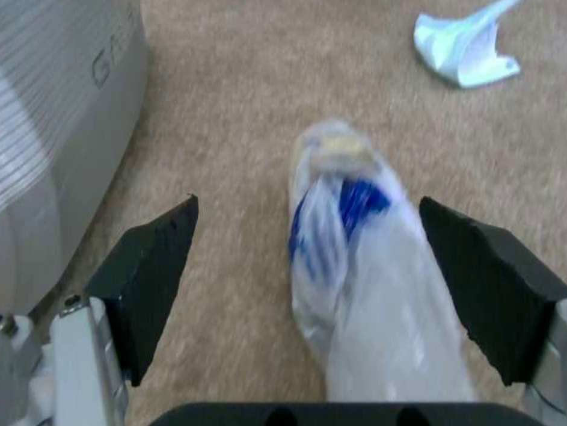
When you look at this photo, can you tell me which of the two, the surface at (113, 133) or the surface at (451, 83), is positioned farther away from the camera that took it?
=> the surface at (451, 83)
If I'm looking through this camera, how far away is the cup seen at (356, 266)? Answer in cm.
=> about 13.9 cm
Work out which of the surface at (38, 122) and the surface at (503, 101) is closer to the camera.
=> the surface at (38, 122)
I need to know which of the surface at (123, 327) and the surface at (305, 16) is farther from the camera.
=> the surface at (305, 16)
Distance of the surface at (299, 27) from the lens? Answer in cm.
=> about 39.7 cm
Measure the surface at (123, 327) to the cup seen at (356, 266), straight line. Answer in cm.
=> about 9.9 cm
